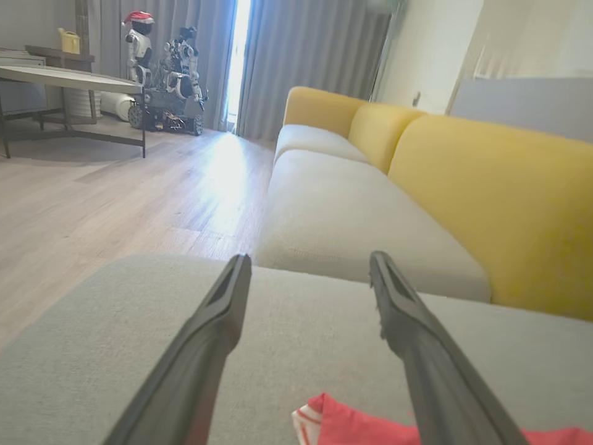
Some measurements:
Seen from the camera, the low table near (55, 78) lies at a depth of 5 ft.
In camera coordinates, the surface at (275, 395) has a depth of 1 ft.
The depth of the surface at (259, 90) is 12 ft.
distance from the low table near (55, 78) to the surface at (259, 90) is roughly 7 ft
